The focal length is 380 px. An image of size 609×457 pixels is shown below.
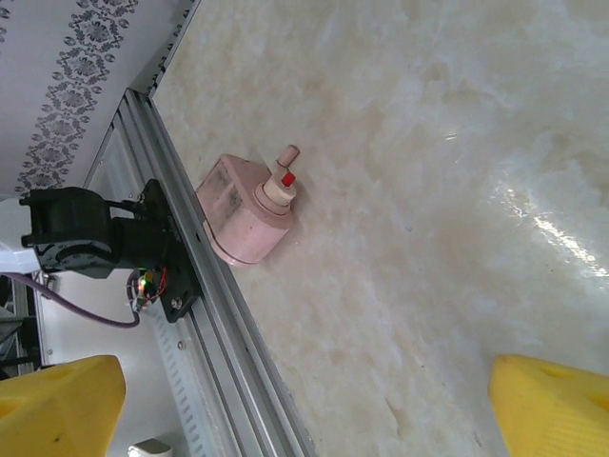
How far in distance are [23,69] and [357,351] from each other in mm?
619

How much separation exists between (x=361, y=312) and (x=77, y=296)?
633 millimetres

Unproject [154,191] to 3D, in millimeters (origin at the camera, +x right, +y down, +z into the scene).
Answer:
(-204, -55, 508)

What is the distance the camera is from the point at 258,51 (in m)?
0.40

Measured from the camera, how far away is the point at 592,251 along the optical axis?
0.19 m

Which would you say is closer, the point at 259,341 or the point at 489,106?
the point at 489,106

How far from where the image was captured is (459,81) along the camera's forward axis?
0.819 feet

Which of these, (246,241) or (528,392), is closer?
(528,392)

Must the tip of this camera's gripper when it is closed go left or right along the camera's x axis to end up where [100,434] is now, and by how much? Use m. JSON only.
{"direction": "left", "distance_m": 0.047}

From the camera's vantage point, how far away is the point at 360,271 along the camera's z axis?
28.8 cm

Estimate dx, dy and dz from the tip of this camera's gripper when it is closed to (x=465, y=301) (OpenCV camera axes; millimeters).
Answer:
(100, 8, 140)

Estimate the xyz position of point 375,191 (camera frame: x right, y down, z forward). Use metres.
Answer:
(0.054, -0.031, 0.285)

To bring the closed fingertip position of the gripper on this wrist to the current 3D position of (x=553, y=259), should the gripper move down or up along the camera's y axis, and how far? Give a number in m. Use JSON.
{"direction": "up", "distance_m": 0.020}

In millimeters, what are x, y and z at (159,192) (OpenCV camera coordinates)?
(-197, -54, 505)

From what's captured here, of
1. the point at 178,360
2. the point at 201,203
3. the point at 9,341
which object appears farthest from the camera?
the point at 9,341

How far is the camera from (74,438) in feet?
0.25

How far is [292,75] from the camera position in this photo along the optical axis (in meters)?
0.36

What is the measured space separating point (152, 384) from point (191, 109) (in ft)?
1.18

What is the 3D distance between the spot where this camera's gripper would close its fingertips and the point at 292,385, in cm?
24.9

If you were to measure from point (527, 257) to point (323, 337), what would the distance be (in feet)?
0.53

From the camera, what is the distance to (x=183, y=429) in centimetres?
42.7

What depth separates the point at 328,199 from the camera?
316 millimetres

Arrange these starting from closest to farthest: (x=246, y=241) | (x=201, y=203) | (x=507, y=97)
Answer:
(x=507, y=97)
(x=246, y=241)
(x=201, y=203)

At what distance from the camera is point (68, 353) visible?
0.70 metres

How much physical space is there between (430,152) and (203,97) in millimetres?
317

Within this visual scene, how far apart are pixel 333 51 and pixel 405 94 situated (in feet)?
0.30

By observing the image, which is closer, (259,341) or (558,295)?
(558,295)
